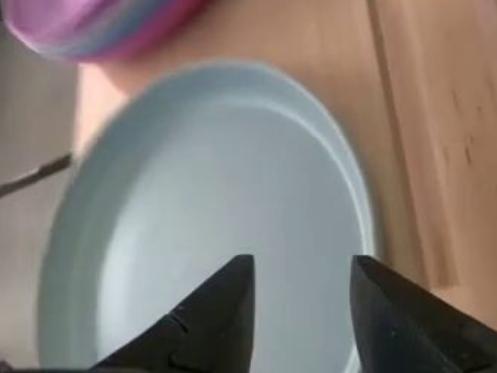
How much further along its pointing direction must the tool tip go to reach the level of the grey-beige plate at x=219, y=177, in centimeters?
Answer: 10.9 cm
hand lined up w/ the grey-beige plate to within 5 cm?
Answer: Yep
